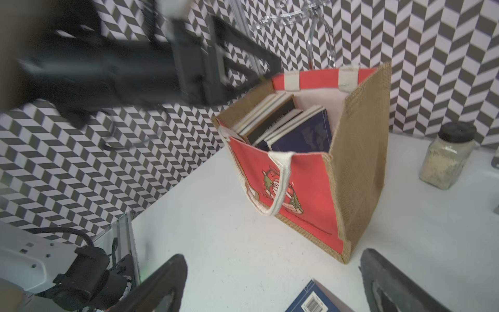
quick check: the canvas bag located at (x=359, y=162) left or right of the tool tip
right
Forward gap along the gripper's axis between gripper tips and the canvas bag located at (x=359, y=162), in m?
0.146 m
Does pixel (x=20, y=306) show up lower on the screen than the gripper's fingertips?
yes
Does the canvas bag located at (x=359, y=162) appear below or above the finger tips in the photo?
above
